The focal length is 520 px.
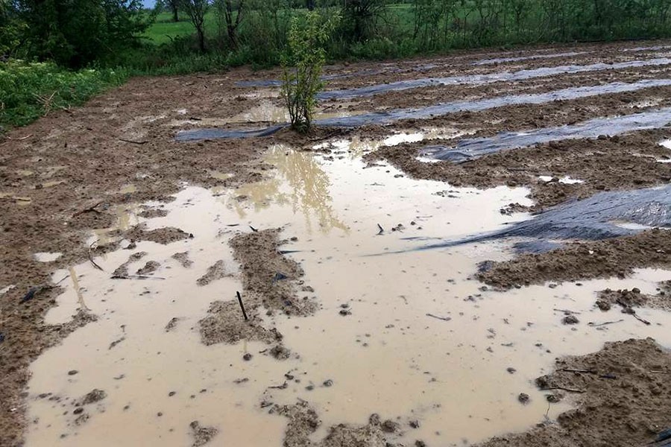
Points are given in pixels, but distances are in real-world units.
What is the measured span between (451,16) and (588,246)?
1713 centimetres

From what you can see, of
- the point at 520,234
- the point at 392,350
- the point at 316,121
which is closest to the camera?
the point at 392,350

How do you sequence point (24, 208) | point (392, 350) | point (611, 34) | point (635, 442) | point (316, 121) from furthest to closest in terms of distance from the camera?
point (611, 34) → point (316, 121) → point (24, 208) → point (392, 350) → point (635, 442)

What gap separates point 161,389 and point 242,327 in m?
0.72

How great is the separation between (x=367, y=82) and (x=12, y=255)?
962cm

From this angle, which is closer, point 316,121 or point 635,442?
point 635,442

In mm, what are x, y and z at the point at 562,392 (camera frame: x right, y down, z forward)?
(1348, 1003, 3068)

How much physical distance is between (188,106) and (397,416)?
9473 millimetres

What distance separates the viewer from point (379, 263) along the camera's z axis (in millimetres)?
4559

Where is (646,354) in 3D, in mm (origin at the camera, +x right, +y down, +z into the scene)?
(1978, 834, 3293)

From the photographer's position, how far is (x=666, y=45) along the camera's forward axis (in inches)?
642

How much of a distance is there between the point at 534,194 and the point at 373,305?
2.74 m

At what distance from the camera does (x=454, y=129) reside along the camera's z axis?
8.38 m

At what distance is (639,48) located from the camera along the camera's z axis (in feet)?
52.0

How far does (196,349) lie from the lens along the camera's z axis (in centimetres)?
361

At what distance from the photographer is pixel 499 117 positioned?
8.78 m

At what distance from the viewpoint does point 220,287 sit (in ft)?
14.2

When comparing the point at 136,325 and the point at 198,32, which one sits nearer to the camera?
the point at 136,325

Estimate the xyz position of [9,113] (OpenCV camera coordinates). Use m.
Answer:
(-6.34, -2.14, 10.05)

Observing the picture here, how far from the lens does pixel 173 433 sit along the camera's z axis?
2.95m

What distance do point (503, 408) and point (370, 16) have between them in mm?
17758

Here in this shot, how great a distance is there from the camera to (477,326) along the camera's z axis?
3688 millimetres

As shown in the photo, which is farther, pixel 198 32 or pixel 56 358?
pixel 198 32
